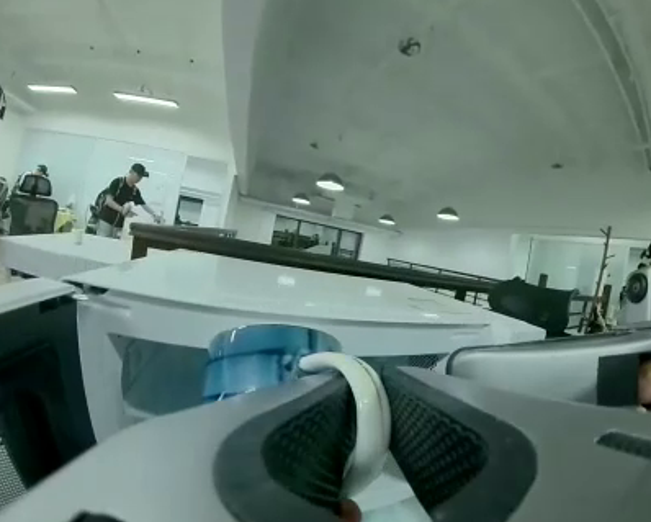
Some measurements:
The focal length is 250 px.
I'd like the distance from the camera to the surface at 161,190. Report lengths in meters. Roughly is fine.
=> around 4.1 metres
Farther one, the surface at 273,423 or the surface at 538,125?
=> the surface at 538,125
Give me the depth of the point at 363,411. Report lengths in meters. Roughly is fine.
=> around 0.1 metres
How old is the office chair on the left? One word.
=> Unknown
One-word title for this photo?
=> Workspace
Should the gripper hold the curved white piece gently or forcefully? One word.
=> Gently
